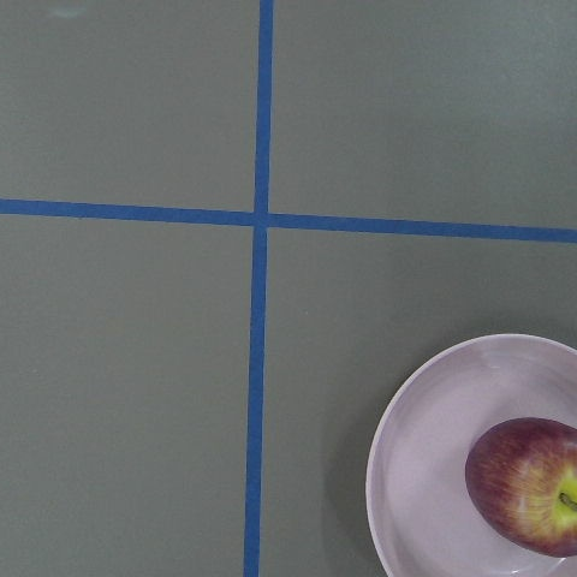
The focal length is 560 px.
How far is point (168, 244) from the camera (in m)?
0.381
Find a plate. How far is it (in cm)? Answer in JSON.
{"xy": [421, 457], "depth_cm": 37.5}
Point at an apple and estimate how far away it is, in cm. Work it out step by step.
Pixel: (543, 487)
Endpoints: (515, 542), (572, 428)
Size in the image = √((572 - 515)² + (542 - 428)²) = 127 px
Physical size ≈ 7.3 cm
Distance from the camera = focal length · physical size / size in the image = 560 · 7.3 / 127 = 32.2 cm
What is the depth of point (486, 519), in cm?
34.2
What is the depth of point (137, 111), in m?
0.389
